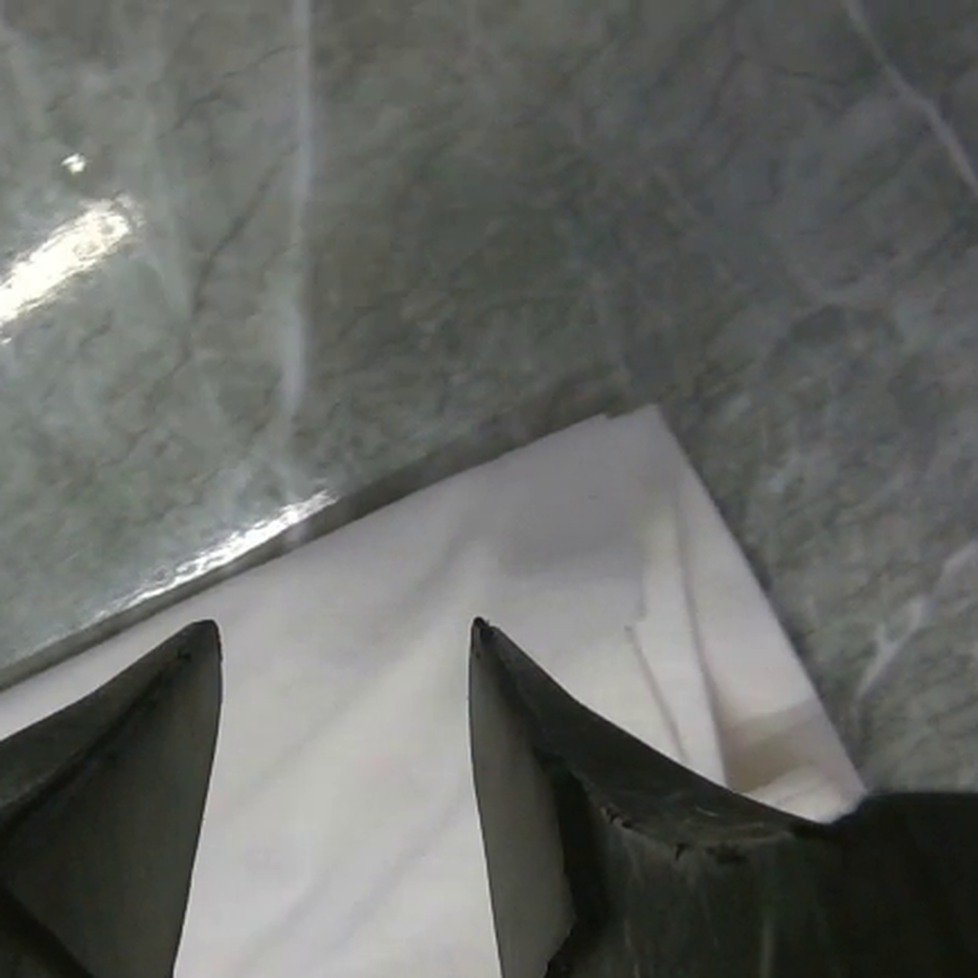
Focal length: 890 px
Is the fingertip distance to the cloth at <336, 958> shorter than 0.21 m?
Yes.

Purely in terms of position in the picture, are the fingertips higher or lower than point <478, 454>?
Lower.

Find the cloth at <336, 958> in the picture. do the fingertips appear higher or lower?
Higher.

